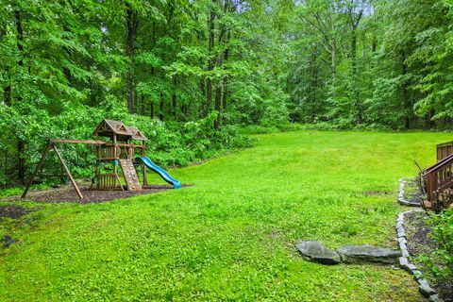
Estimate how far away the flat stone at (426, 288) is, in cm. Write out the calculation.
Endpoints: (418, 280), (431, 295)
Real span ≈ 21.9 cm
Apparent span = √((431 - 418)² + (295 - 280)²) = 20 px
Focal length ≈ 280 px
Distance from the camera = focal length · real span / apparent span = 280 · 21.9 / 20 = 306.6 cm
